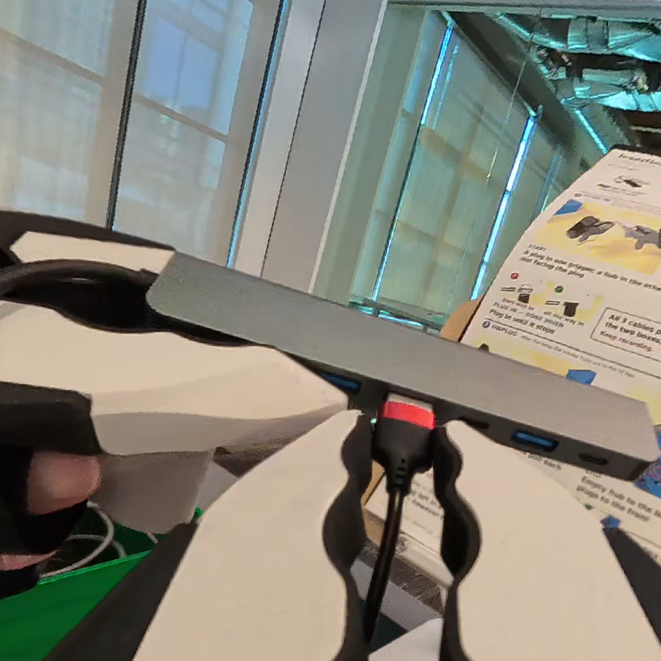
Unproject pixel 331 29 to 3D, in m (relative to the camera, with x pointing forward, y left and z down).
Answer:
(3.614, -0.061, -1.519)

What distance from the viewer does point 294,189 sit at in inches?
145.49

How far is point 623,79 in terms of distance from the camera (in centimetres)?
404.7

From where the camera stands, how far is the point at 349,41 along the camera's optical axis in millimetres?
3530

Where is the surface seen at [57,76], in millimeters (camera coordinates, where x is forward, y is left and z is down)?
(2894, 1076, -958)

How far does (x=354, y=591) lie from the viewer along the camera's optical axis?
0.249ft

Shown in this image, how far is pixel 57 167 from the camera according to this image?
2.953 meters

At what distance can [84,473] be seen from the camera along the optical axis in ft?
0.470

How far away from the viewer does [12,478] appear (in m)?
0.141

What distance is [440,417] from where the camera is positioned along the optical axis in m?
0.147

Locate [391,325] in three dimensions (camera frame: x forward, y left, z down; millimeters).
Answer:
(162, -18, 1)

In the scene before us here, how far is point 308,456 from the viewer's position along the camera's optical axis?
0.364ft
